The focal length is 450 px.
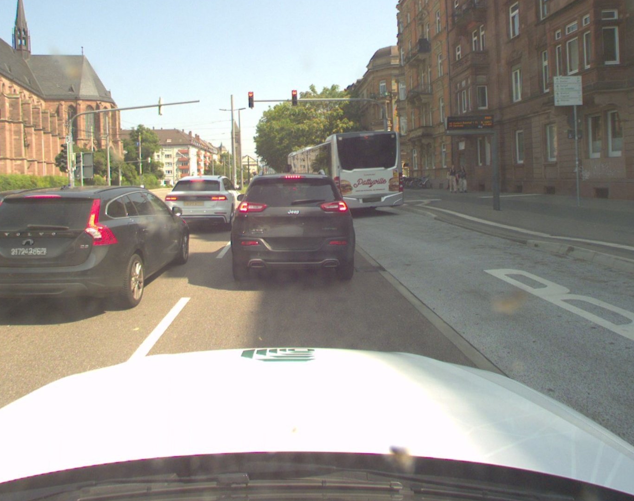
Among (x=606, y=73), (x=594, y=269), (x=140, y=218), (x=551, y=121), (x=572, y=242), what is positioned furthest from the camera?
(x=551, y=121)

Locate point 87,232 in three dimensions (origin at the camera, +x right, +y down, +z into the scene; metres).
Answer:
(-2.53, -0.19, 4.74)

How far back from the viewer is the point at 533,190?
2498 centimetres

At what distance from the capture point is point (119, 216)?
201 inches

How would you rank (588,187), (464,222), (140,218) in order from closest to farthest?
(140,218) < (464,222) < (588,187)

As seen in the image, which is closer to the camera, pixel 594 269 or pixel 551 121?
pixel 594 269

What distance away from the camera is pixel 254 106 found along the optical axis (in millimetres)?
22448

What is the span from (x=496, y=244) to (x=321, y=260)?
4.58 meters

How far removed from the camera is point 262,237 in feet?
20.4

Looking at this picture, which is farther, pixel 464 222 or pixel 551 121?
pixel 551 121

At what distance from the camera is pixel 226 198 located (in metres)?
12.7

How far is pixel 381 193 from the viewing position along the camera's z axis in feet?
52.2

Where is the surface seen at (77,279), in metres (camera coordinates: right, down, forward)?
(-2.54, 0.30, 4.62)

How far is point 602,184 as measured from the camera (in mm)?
19416

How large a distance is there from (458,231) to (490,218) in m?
2.57

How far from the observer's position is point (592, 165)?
2000 centimetres

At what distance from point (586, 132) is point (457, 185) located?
10.3 meters

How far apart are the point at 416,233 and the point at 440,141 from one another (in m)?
28.3

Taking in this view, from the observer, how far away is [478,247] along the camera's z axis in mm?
9187

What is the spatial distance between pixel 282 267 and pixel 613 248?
5223mm

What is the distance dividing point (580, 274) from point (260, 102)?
19080mm

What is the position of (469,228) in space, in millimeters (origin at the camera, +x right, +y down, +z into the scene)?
(3793, -605, 11940)

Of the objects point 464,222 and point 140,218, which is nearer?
point 140,218
